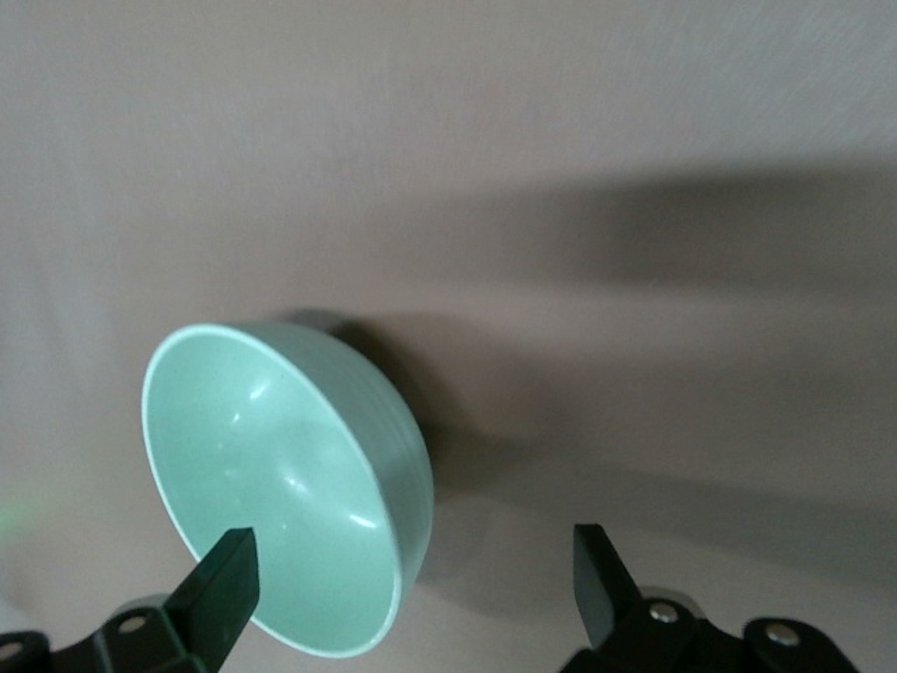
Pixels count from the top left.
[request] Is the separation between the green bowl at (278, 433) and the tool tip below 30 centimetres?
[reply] Yes.
